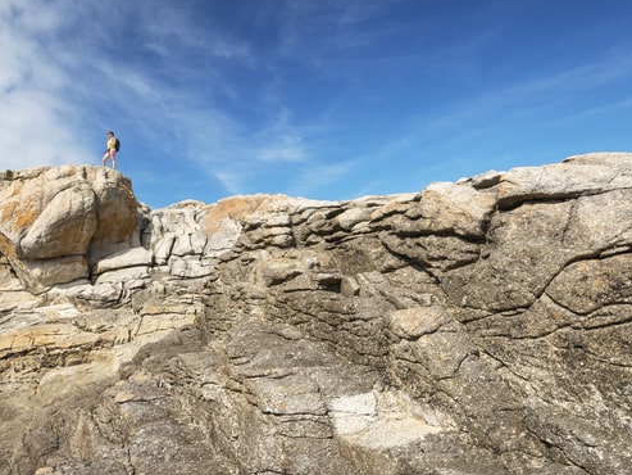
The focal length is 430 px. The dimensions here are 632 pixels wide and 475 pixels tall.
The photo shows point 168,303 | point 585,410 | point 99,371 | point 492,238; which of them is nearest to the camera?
point 585,410

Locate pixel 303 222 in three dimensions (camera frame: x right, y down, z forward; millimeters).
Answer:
(-634, -587, 17925)

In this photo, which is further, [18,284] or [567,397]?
[18,284]

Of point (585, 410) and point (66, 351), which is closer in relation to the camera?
point (585, 410)

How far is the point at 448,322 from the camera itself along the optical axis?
38.8 ft

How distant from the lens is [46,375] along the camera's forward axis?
686 inches

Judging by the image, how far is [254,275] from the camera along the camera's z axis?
1732cm

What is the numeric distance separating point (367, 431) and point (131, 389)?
26.5 feet

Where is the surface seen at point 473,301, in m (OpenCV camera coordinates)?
(4.02, 1.68, 11.92)

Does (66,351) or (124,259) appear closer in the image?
(66,351)

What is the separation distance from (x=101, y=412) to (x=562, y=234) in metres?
13.8

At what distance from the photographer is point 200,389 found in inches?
508

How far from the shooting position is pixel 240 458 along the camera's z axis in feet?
34.6

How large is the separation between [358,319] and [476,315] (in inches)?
120

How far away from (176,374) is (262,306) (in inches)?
151

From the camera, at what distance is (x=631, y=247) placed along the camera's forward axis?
10152 mm

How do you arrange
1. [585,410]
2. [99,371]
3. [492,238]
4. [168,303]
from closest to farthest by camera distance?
[585,410] < [492,238] < [99,371] < [168,303]

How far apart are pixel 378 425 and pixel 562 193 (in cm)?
744

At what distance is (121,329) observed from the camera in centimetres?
2013

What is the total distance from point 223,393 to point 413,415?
5.34 meters

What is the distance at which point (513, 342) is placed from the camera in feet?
35.7

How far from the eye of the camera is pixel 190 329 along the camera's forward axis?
1825 centimetres

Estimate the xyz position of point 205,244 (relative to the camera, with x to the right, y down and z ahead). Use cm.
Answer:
(-686, 46, 2564)
